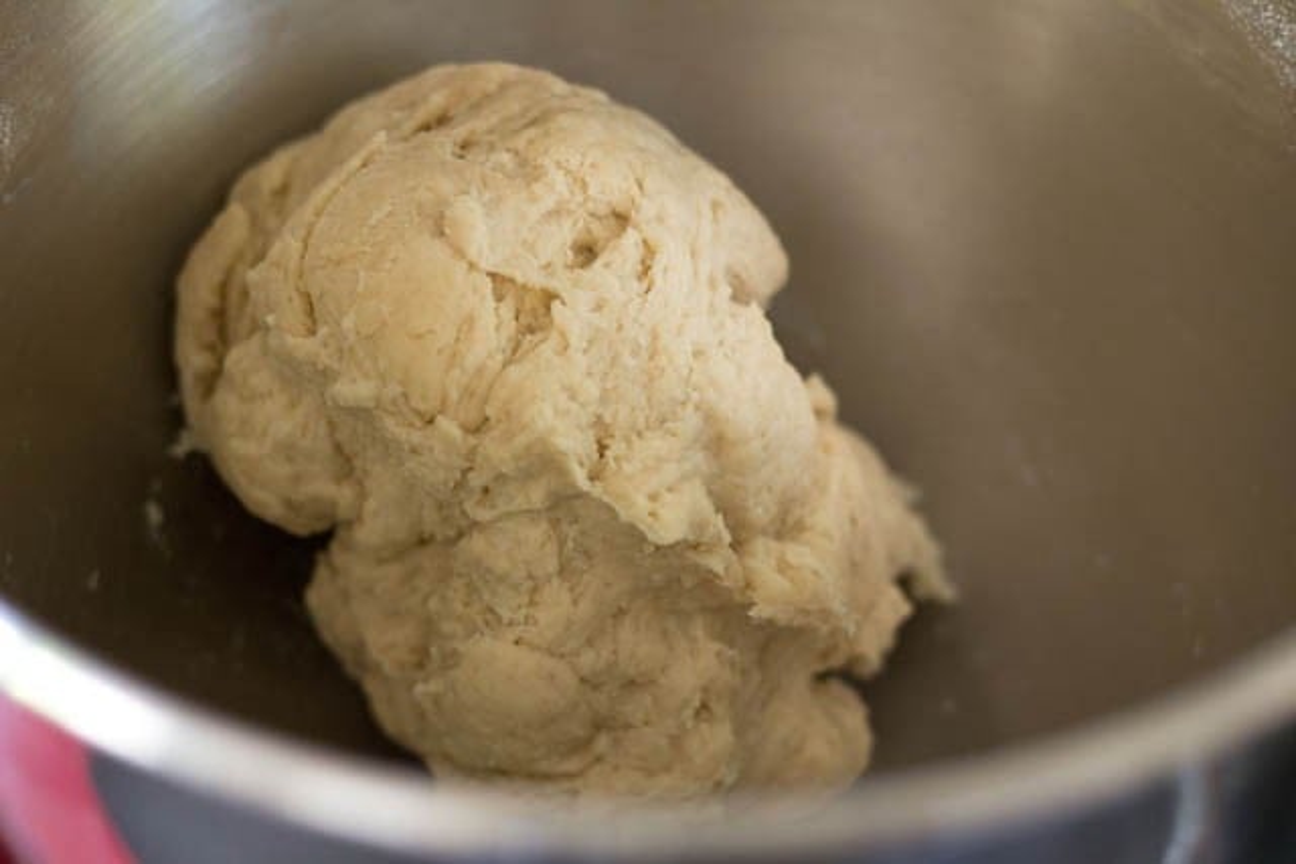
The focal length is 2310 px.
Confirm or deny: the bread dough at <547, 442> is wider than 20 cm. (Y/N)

N

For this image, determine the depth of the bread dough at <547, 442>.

That's 41.8 cm.

